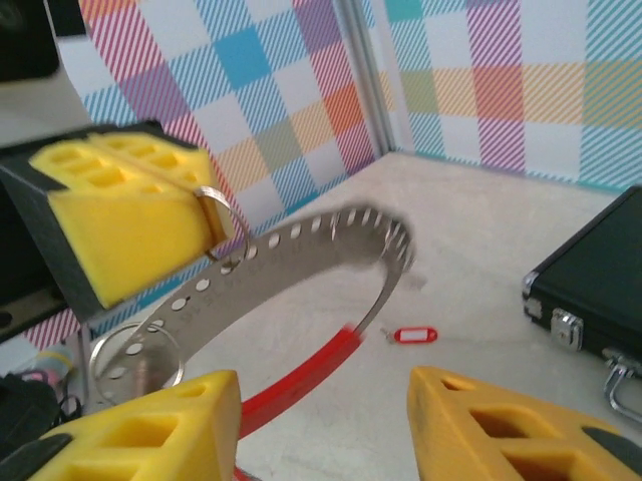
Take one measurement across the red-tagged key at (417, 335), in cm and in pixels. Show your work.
Real size: about 6.0 cm
Endpoints: (385, 335), (437, 335)
Apparent size = 437 - 385 = 52 px
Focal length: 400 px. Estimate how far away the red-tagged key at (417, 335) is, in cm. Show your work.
Distance from the camera = focal length * real size / apparent size = 400 * 6.0 / 52 = 46.2 cm
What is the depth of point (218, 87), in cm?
70.6
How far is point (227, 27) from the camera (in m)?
0.68
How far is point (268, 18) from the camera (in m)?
0.71
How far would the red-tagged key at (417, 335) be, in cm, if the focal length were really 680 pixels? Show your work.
Distance from the camera = focal length * real size / apparent size = 680 * 6.0 / 52 = 78.5 cm
